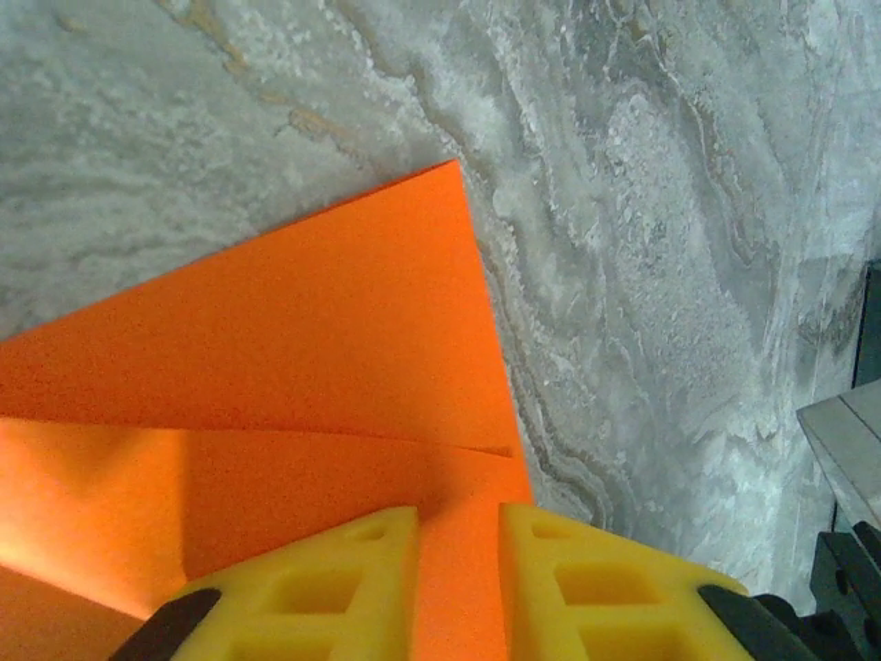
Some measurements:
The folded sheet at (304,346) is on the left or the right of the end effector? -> left
